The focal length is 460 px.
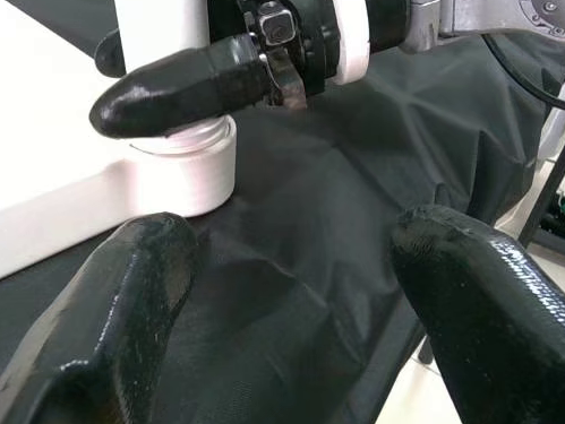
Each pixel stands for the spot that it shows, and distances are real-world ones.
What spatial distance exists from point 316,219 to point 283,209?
17 mm

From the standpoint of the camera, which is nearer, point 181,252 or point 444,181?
point 181,252

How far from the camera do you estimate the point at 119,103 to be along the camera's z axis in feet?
0.505

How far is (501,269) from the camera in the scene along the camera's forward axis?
69 mm

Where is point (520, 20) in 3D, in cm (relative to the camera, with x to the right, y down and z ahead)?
(9.5, -7.6, 18.7)

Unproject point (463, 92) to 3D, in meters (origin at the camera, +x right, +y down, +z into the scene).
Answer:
(0.126, -0.084, 0.326)

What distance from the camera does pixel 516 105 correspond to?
0.328 metres

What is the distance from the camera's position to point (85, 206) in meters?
0.185

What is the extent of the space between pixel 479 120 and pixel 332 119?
0.099m

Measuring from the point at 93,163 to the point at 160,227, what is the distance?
114 mm

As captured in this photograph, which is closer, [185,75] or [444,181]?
[185,75]

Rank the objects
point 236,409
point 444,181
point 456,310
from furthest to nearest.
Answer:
point 444,181
point 236,409
point 456,310

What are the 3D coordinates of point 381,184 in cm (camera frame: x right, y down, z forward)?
(5.3, -1.5, 25.1)

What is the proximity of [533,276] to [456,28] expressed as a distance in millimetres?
157

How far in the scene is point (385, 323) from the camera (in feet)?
0.631

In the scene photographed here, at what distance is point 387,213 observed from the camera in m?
0.236

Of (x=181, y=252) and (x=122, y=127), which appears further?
(x=122, y=127)

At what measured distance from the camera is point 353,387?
0.572ft

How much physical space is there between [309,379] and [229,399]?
3.1 cm

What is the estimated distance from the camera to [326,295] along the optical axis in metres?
0.193

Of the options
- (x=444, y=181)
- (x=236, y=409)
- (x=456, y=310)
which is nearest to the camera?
(x=456, y=310)

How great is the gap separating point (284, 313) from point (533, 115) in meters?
0.251

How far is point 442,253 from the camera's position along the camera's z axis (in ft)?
0.269
